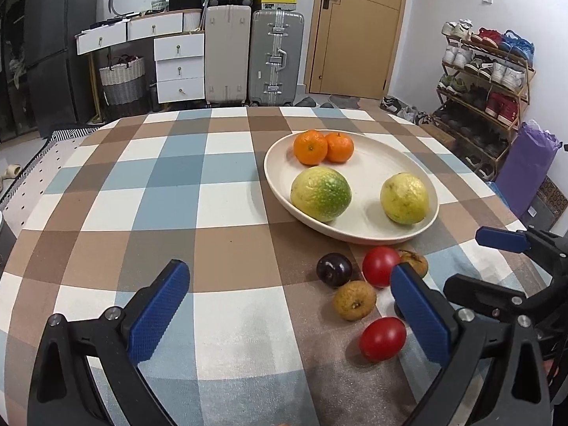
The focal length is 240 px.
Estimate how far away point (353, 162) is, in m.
0.38
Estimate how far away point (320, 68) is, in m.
2.33
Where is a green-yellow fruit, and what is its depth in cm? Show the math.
Pixel: (321, 192)
Opposite edges: (297, 176), (345, 208)
Size in pixels = sqrt((345 - 297)^2 + (208 - 176)^2) = 58 px
True size ≈ 6.0 cm
Depth = focal length * true size / size in pixels = 240 * 6.0 / 58 = 24.8 cm
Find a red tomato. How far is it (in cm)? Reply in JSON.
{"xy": [382, 340], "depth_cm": 14.0}
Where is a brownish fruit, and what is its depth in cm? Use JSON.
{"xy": [355, 298], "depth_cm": 16.9}
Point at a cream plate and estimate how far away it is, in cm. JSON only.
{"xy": [365, 223], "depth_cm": 27.1}
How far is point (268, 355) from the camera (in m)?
0.15
